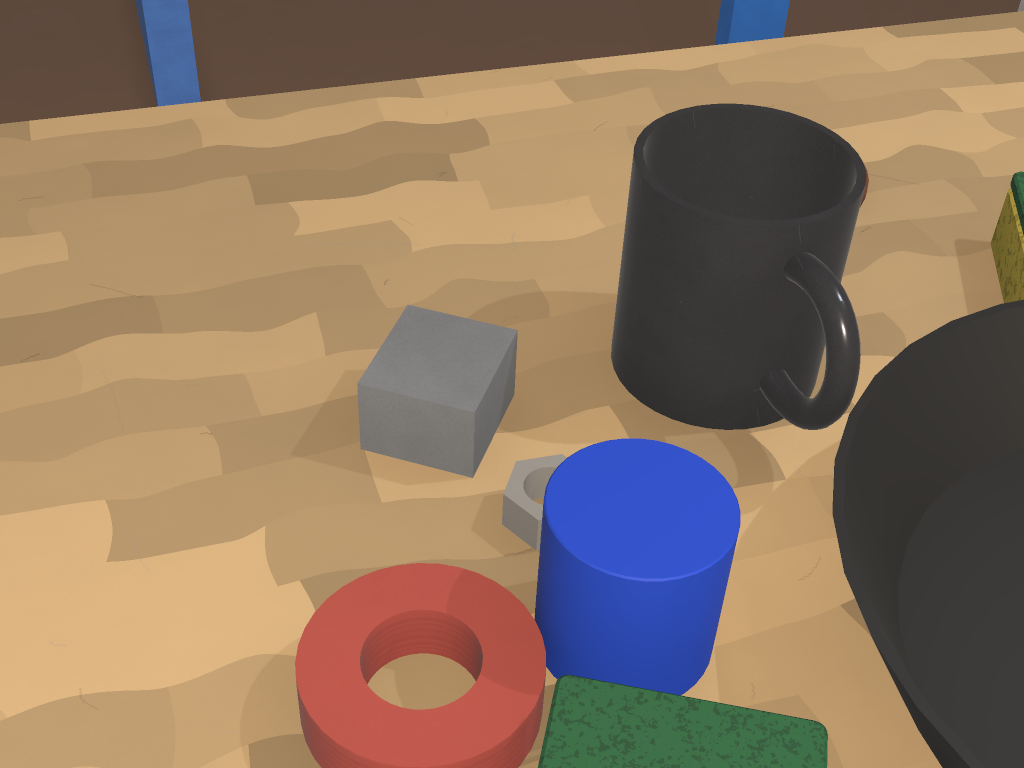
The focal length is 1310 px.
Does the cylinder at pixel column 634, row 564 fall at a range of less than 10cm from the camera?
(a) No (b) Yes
a
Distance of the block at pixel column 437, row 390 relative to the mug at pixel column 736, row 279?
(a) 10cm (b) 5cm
a
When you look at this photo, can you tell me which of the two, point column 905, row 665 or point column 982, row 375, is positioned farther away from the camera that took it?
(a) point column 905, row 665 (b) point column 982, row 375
b
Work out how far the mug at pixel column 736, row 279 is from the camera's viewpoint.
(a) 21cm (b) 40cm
b
